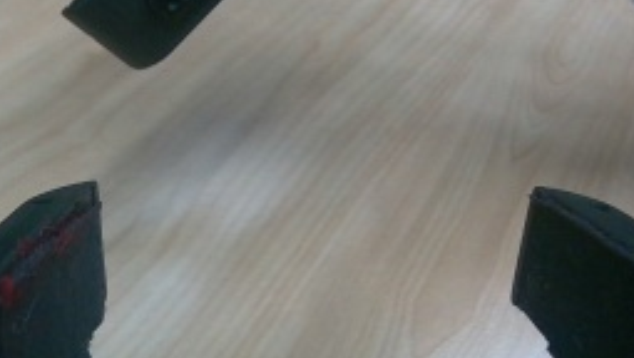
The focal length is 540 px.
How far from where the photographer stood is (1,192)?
0.228m

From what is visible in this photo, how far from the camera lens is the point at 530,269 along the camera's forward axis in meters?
0.098

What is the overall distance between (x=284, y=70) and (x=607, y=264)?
0.246 m

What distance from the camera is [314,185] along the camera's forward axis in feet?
0.849

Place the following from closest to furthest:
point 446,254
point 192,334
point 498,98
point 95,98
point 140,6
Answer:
1. point 140,6
2. point 192,334
3. point 446,254
4. point 95,98
5. point 498,98

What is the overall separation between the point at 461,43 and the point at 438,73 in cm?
3.6

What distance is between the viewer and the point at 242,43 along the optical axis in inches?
12.54

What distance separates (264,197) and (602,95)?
0.217m

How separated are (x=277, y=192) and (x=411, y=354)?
92 millimetres

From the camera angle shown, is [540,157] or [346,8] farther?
[346,8]

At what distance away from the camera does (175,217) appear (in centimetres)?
23.5

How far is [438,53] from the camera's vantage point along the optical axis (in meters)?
0.339

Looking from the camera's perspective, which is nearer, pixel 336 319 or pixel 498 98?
pixel 336 319

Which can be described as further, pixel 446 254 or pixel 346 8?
pixel 346 8

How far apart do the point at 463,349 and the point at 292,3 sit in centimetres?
23.5

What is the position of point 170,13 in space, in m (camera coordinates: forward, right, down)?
(0.123, -0.034, -0.038)

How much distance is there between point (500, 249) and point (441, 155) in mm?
58

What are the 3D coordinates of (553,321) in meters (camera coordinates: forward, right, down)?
(0.092, 0.039, 0.024)

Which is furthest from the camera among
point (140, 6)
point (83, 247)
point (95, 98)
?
point (95, 98)

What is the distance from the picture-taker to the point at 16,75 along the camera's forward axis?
275 millimetres

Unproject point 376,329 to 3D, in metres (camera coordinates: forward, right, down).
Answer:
(0.217, 0.023, 0.060)

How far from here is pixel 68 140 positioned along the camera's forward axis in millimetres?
253

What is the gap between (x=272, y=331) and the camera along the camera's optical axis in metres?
0.209
